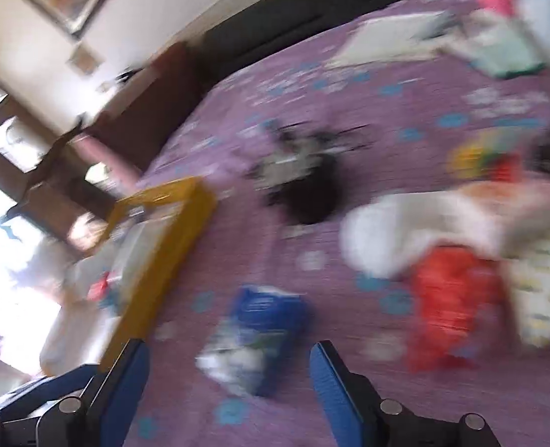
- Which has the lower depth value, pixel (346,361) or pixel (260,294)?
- Pixel (346,361).
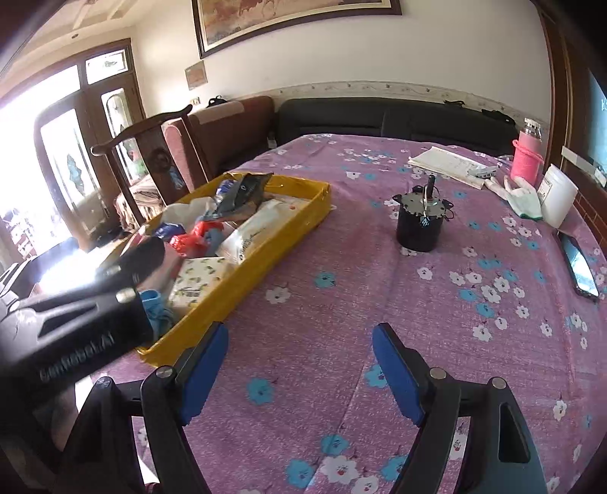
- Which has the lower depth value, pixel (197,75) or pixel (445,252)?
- Pixel (445,252).
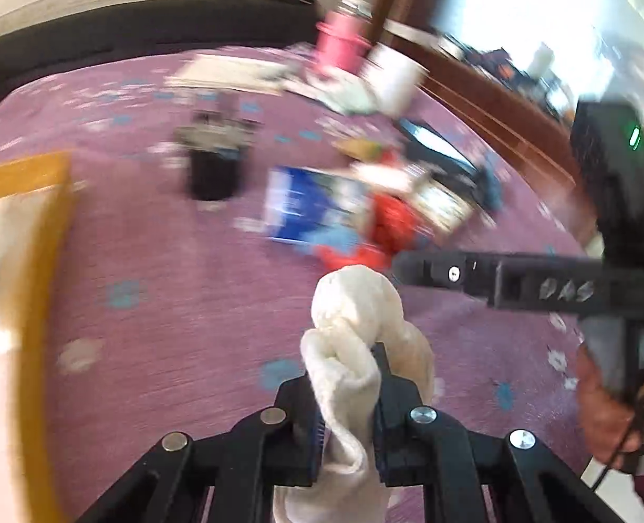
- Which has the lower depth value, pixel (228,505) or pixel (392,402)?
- Pixel (228,505).
